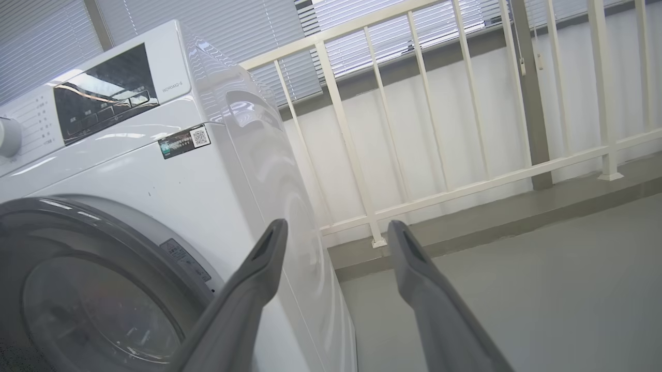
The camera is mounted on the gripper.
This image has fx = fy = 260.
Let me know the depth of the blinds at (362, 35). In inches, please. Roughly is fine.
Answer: 38 in.
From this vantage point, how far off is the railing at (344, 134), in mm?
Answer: 1035 mm.
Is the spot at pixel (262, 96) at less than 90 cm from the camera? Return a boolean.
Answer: True
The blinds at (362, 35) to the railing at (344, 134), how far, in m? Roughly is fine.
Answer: 0.37 m.
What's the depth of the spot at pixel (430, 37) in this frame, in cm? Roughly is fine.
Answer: 96 cm.
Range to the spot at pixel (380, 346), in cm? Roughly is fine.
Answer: 75 cm.
